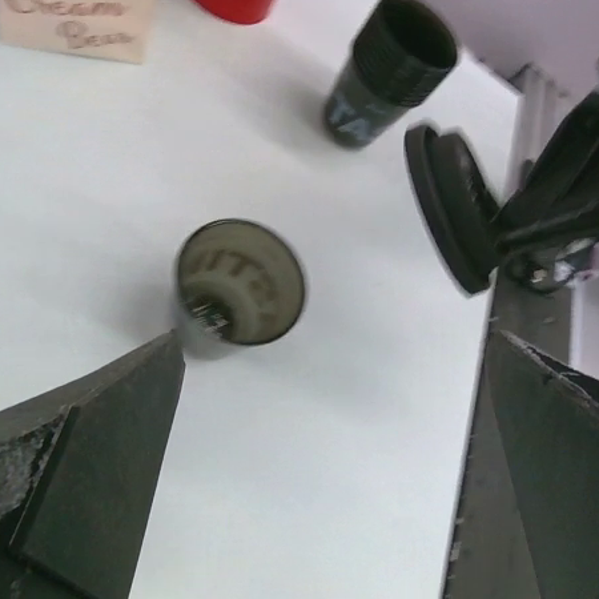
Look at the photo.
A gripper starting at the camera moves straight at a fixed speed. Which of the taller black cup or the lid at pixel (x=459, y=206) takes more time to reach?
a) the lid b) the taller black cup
b
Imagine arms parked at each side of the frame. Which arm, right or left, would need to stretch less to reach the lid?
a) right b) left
a
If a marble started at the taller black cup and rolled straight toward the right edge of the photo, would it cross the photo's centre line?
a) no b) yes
a
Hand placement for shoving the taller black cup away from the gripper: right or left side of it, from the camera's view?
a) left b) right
a
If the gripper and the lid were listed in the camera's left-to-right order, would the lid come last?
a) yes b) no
a
